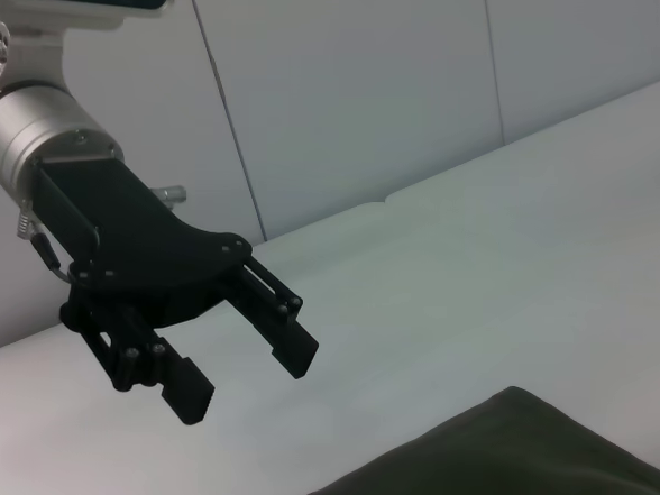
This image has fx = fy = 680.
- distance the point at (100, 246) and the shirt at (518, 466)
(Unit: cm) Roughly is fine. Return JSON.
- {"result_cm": 27}
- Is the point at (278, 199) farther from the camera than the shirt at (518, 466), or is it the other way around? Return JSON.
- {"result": "point at (278, 199)"}
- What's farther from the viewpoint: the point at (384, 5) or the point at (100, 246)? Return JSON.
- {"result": "point at (384, 5)"}
